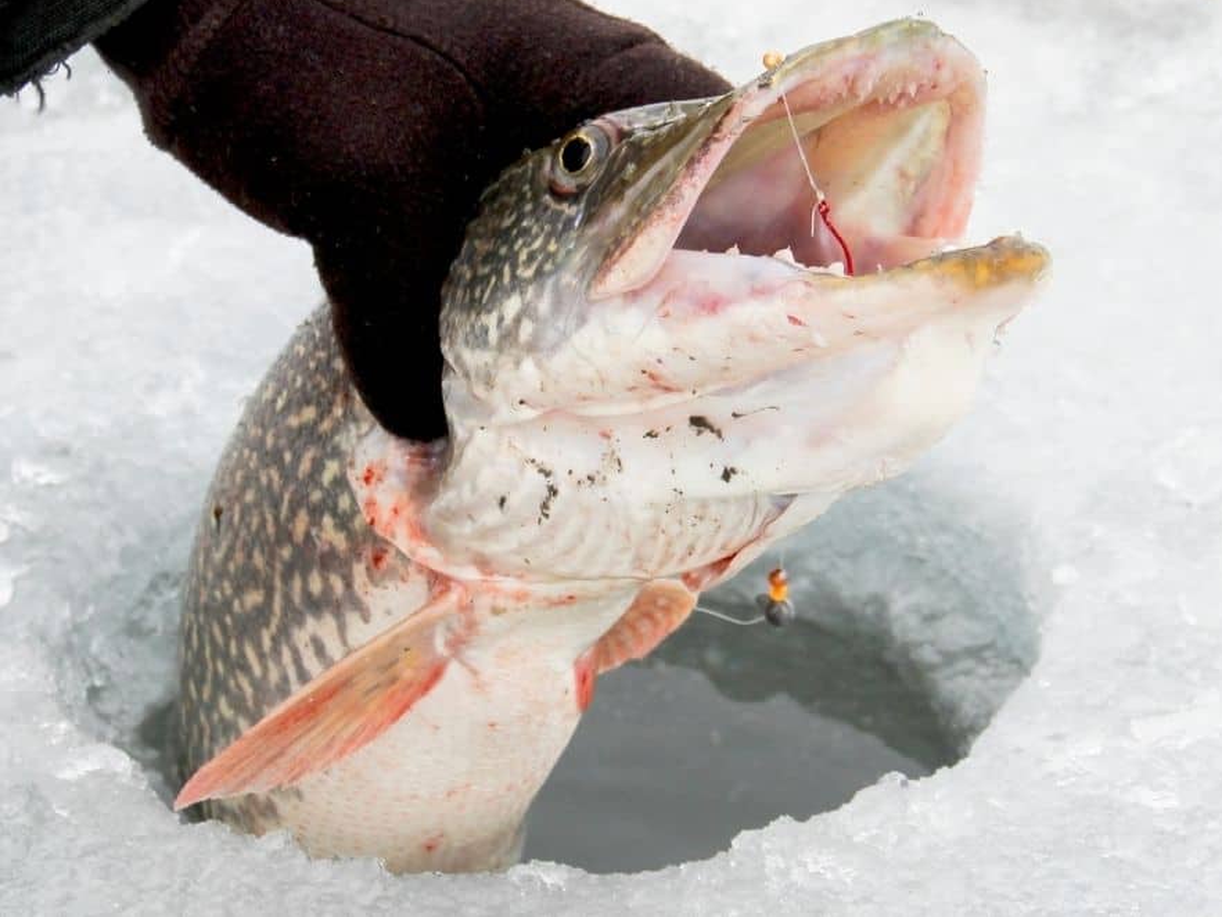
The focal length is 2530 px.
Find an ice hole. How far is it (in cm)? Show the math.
Position in the image: (711, 687)
Opposite edges: (86, 730), (1030, 660)
Apparent size = sqrt((1030 - 86)^2 + (730 - 660)^2) = 947 px
Real size ≈ 27.3 cm
Distance from the camera = focal length * real size / apparent size = 2530 * 27.3 / 947 = 72.9 cm
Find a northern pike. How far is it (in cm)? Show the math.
Position in the image: (588, 446)
Opposite edges: (176, 801), (978, 78)
Apparent size = sqrt((978 - 176)^2 + (801 - 78)^2) = 1080 px
Real size ≈ 22.0 cm
Distance from the camera = focal length * real size / apparent size = 2530 * 22.0 / 1080 = 51.5 cm
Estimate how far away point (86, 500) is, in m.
0.672
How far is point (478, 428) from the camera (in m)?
0.524
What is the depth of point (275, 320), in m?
0.750
